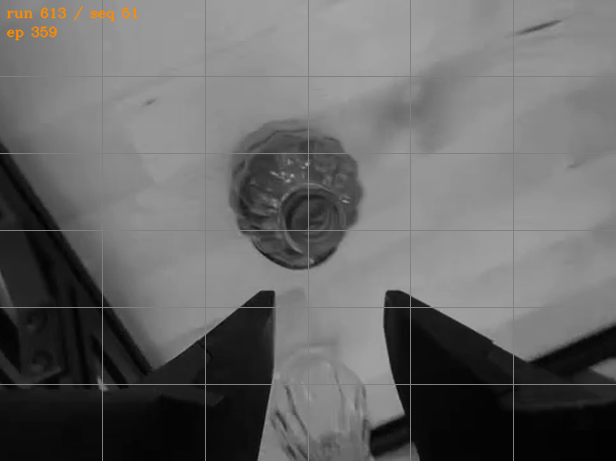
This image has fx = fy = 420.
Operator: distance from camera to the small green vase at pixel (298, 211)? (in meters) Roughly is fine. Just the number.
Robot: 0.18
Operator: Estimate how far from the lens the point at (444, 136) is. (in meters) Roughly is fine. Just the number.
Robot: 0.25
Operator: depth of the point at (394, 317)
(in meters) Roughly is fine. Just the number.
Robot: 0.10
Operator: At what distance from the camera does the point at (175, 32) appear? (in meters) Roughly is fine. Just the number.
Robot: 0.20
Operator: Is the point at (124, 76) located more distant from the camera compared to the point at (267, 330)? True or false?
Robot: True
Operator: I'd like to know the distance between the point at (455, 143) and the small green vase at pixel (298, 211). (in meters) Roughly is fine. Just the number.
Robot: 0.12
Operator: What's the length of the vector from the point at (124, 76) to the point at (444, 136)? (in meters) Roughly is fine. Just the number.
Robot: 0.18
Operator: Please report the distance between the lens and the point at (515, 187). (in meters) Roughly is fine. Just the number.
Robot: 0.27
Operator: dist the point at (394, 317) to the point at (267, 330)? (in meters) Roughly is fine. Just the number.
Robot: 0.03
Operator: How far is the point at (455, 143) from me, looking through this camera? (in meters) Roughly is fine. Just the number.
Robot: 0.25
